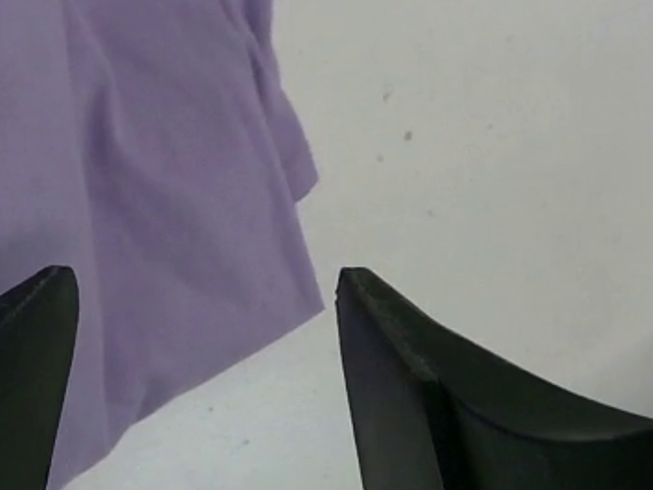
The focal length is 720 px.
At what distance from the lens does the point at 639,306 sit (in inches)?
22.37

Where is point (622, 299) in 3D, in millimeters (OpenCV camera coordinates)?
(212, 38, 553)

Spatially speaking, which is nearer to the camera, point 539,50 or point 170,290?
point 170,290

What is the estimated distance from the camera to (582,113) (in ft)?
1.651

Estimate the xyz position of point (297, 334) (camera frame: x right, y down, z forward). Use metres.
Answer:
(-0.015, 0.044, 0.364)

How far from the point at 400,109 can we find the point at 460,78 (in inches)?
2.09

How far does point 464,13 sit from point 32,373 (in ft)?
1.207

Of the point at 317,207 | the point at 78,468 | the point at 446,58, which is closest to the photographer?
the point at 78,468

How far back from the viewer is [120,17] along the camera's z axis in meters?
0.264

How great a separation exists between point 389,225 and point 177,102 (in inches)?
6.33

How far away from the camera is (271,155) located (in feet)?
0.990

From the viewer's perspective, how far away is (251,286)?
1.013 ft

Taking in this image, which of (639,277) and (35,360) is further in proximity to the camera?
(639,277)

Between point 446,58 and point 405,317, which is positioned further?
point 446,58

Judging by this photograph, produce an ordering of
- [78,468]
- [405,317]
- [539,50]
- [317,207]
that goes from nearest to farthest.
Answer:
[405,317] < [78,468] < [317,207] < [539,50]

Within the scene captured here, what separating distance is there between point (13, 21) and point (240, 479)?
24.1 cm

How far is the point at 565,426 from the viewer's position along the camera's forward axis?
0.071 m

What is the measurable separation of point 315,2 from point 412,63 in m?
0.072

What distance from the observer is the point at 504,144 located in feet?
1.495

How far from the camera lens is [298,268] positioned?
329 millimetres

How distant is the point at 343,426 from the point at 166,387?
12.8cm

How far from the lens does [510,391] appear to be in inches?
3.36

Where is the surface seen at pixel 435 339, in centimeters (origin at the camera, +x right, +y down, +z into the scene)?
(1.5, 1.3, 10.4)
